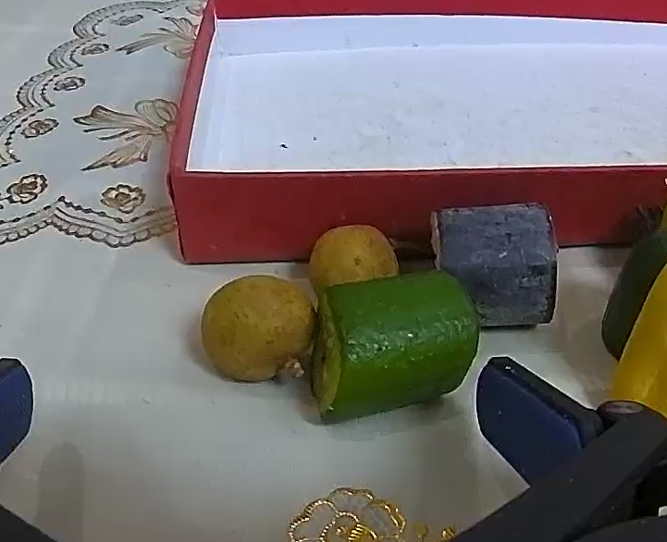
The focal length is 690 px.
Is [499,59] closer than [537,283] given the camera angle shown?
No

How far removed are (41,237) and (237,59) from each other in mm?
164

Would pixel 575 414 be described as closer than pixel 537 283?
Yes

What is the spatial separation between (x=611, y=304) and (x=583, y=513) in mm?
132

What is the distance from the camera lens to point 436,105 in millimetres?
311

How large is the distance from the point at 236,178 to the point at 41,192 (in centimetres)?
10.5

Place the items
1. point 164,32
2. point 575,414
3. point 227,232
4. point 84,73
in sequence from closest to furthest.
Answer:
point 575,414, point 227,232, point 84,73, point 164,32

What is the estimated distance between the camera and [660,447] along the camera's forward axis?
0.086 m

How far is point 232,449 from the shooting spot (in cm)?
16.7

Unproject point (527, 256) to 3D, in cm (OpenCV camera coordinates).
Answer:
(5.3, -0.3, 18.3)

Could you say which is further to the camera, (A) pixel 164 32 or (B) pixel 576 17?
(A) pixel 164 32

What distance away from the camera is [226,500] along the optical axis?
15.5 centimetres

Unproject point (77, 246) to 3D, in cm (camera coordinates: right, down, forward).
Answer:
(-9.0, -0.8, 23.3)

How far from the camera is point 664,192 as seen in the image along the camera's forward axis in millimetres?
213

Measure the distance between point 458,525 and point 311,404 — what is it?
51 millimetres

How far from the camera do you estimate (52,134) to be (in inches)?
11.72

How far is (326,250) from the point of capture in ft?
0.657

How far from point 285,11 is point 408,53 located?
0.070m

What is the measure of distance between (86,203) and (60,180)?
0.024m

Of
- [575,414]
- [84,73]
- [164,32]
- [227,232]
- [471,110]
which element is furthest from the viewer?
[164,32]

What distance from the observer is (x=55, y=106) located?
32.1 cm

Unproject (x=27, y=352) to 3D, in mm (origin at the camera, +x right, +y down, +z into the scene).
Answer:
(-90, 26, 190)

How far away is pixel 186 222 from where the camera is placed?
0.214 meters
